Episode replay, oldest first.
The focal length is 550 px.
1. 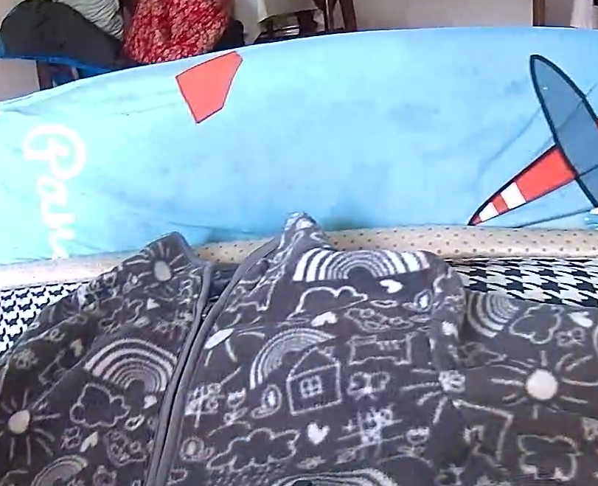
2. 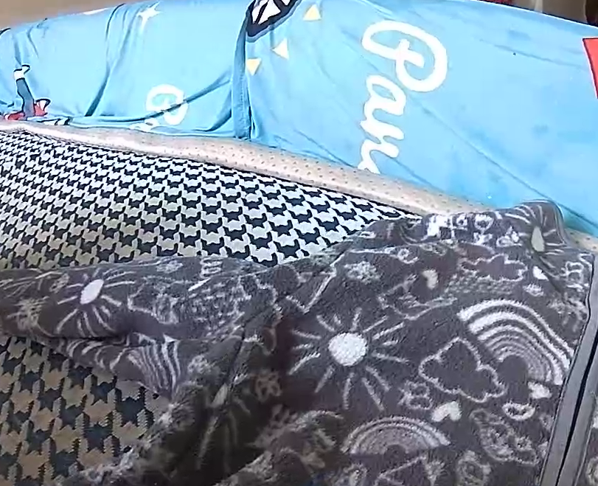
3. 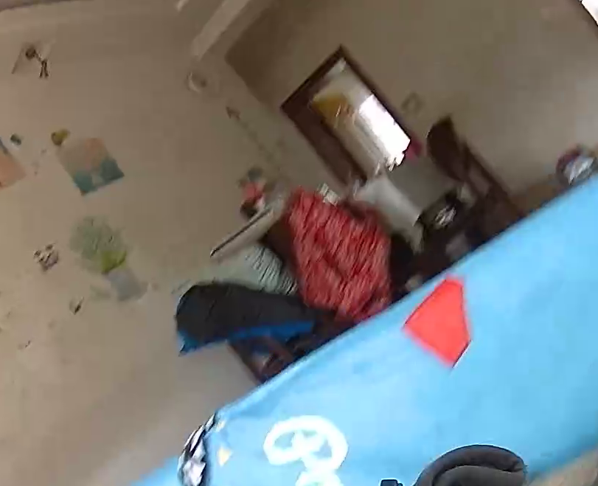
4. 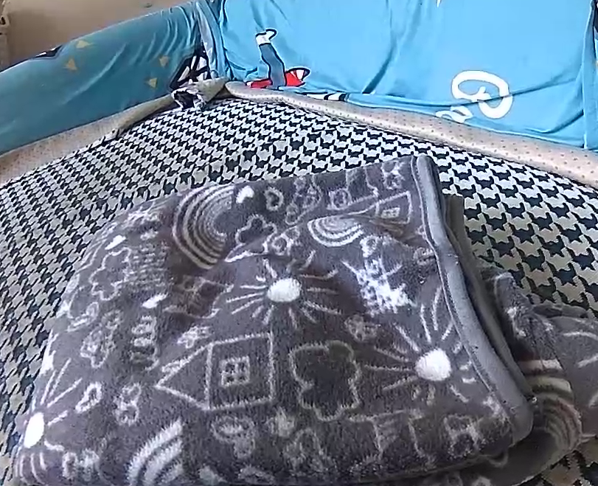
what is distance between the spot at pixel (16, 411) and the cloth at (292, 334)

It comes to 22.3 cm.

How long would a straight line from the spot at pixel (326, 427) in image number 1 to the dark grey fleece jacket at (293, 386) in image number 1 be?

Around 2.9 cm, point to point.

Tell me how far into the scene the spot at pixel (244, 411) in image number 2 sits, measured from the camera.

Around 22.2 cm.

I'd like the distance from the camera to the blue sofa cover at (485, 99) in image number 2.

It's 40.9 cm away.

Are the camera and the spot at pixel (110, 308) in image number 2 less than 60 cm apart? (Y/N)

Y

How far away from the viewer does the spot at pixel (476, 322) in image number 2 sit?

25.1 cm, roughly.

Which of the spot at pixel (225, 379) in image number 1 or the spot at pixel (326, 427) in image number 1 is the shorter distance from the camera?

The spot at pixel (326, 427) in image number 1 is nearer.

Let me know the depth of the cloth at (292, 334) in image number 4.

23.2 cm or so.

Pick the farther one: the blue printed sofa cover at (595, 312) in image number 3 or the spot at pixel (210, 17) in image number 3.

The spot at pixel (210, 17) in image number 3 is the more distant one.

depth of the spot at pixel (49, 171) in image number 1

Looks like 51.4 cm.

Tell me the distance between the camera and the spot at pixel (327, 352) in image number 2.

Roughly 24.6 cm.

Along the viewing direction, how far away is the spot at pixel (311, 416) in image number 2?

22.1 cm from the camera.

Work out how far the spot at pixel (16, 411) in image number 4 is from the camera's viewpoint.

Looks like 32.6 cm.

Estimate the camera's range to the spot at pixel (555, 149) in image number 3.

The camera is 387.9 cm from the spot at pixel (555, 149) in image number 3.

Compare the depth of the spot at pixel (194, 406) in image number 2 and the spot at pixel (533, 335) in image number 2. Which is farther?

Probably the spot at pixel (533, 335) in image number 2.

